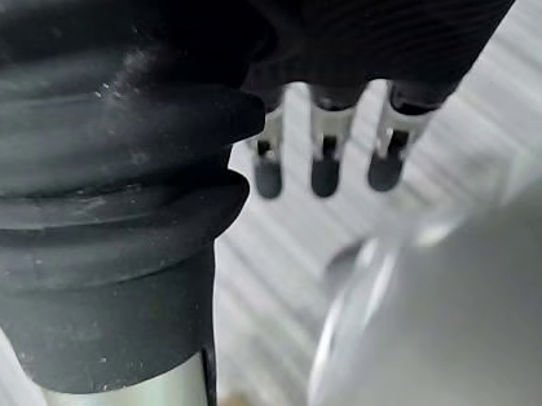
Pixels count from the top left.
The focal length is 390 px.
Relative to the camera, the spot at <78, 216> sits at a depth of 5cm.
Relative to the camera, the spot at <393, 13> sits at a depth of 7cm.
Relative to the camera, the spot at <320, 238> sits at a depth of 62cm.
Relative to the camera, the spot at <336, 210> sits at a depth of 61cm.
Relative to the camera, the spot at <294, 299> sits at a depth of 62cm.
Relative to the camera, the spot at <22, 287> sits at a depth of 5cm.
